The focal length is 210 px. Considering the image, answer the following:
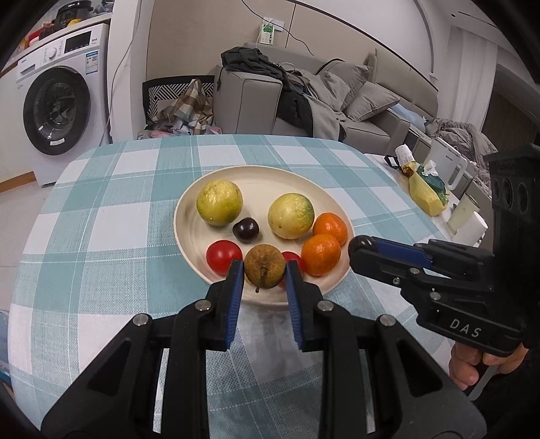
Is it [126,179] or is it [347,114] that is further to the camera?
[347,114]

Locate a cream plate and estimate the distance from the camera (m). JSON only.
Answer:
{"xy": [189, 216], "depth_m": 0.218}

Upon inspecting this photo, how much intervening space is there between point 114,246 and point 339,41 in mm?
2022

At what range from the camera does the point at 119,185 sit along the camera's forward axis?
0.248 metres

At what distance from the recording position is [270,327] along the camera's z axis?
157 mm

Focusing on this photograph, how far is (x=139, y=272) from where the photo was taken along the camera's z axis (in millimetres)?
168

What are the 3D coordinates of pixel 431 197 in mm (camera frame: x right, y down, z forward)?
(521, -44, 488)

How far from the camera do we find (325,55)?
1.332 m

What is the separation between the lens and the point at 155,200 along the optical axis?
0.242 m

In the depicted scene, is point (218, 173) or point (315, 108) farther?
point (315, 108)

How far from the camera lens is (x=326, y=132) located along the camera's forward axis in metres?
0.971

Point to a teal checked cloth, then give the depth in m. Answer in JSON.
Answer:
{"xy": [101, 230], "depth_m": 0.188}

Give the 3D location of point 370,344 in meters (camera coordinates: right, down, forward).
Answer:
(0.042, 0.052, 0.062)

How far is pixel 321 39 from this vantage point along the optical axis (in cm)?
121.7

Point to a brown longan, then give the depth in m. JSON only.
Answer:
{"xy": [265, 266], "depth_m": 0.114}

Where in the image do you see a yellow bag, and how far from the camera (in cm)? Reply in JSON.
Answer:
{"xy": [425, 196], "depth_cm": 50.1}

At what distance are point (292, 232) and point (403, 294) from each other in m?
0.123

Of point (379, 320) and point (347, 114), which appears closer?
point (379, 320)

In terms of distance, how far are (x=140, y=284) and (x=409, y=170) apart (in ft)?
2.731

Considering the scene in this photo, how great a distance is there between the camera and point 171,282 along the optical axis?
0.170 m

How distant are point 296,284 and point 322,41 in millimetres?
1890
